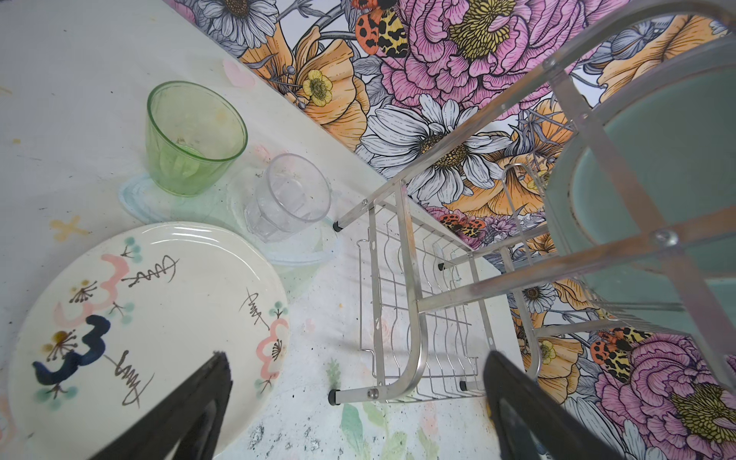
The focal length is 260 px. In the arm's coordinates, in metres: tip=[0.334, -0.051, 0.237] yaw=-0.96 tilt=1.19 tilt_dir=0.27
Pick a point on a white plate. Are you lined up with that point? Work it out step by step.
White plate: pixel (174, 291)
Going straight down, the gripper lands at: (193, 395)
Offset right in the image ≈ -0.045 m
Offset up in the image ≈ 0.078 m
Image right, in the arm's axes = (cos(yaw), sin(yaw)) = (cos(-0.96), sin(-0.96)) = (0.574, -0.819)
Image up, in the arm's axes = (-sin(yaw), cos(yaw)) = (0.819, 0.574)
Move = offset right · image right + offset up · image up = -0.045 · (0.574, -0.819) + 0.078 · (0.819, 0.574) = (0.038, 0.082) m
New position = tip + move = (0.334, -0.051) + (0.038, 0.082) = (0.372, 0.031) m
Distance to move = √(0.038² + 0.082²) = 0.090 m
Lined up (within 0.02 m)? 0.090 ≥ 0.02, so no
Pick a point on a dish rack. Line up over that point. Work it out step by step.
Dish rack: pixel (427, 302)
Going straight down, the gripper lands at: (193, 395)
Offset right in the image ≈ 0.142 m
Offset up in the image ≈ 0.068 m
Image right, in the arm's axes = (cos(yaw), sin(yaw)) = (cos(-0.96), sin(-0.96)) = (0.574, -0.819)
Image up, in the arm's axes = (-sin(yaw), cos(yaw)) = (0.819, 0.574)
Move = offset right · image right + offset up · image up = 0.142 · (0.574, -0.819) + 0.068 · (0.819, 0.574) = (0.137, -0.077) m
New position = tip + move = (0.334, -0.051) + (0.137, -0.077) = (0.471, -0.128) m
Distance to move = √(0.137² + (-0.077)²) = 0.157 m
Lined up before moving (within 0.02 m)? 0.157 ≥ 0.02, so no
